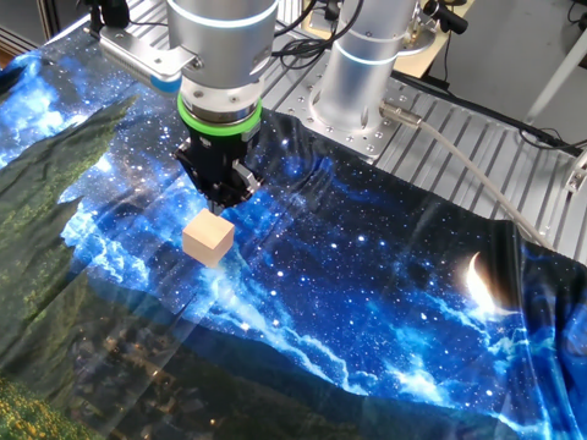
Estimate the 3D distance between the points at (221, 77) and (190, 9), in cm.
7.1
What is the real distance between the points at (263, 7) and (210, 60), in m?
0.065
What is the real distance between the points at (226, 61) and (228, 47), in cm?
1.4
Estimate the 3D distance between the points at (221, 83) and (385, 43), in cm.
56.9
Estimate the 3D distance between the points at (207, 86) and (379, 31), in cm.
55.1
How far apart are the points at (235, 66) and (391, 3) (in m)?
0.536
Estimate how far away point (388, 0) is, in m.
0.921
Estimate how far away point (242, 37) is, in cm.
47.6
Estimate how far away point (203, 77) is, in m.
0.509
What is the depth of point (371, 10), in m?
0.941
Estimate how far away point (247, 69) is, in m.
0.507
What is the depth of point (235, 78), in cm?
51.0
